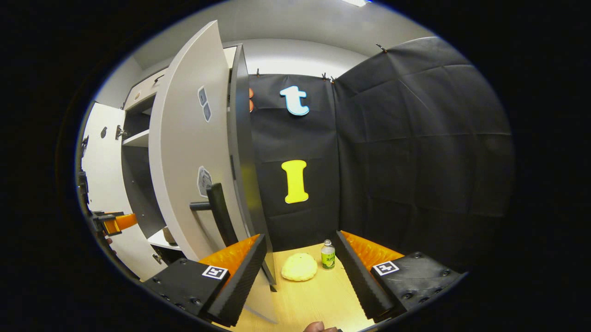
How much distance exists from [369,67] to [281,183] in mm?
1054

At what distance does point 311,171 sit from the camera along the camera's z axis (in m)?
1.053

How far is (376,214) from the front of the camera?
31.35 inches

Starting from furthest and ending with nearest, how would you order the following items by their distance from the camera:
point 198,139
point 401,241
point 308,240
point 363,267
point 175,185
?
1. point 308,240
2. point 401,241
3. point 198,139
4. point 175,185
5. point 363,267

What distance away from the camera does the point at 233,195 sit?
305 millimetres

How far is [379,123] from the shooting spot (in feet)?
2.286

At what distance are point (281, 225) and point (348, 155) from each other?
0.737 m

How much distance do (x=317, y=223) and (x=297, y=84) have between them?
1269 millimetres

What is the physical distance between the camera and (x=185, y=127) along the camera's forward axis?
0.123 meters

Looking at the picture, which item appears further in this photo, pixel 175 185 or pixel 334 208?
pixel 334 208

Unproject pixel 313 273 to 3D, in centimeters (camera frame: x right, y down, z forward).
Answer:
(8.1, 57.2, 54.6)

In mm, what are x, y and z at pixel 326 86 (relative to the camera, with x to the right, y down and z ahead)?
(258, -819, 1076)

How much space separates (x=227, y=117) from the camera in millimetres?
311

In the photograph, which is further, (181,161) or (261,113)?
(261,113)

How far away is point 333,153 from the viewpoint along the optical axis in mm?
1103

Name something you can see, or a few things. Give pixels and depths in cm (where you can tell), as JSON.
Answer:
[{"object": "wooden table", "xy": [314, 299]}, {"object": "bottle", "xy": [328, 255], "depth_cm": 55.9}, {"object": "bun", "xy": [299, 267], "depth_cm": 55.6}]

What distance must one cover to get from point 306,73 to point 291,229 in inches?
57.76

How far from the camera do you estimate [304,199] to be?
1.038m
